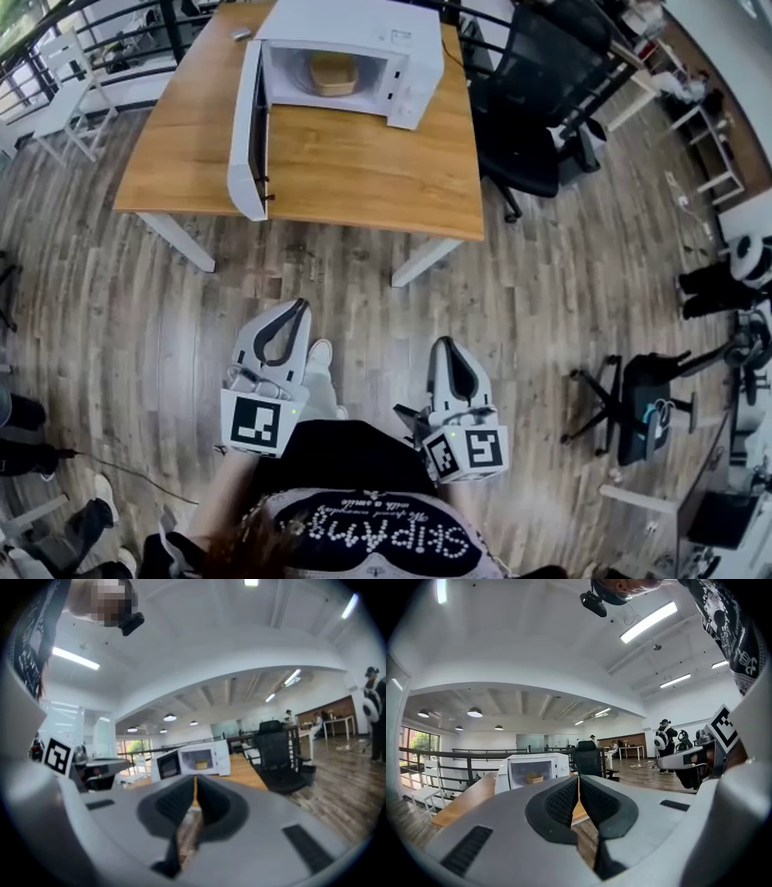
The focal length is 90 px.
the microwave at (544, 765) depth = 0.64 metres
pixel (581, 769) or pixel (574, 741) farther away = pixel (574, 741)
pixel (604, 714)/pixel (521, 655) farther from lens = pixel (604, 714)
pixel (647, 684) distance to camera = 3.19 metres
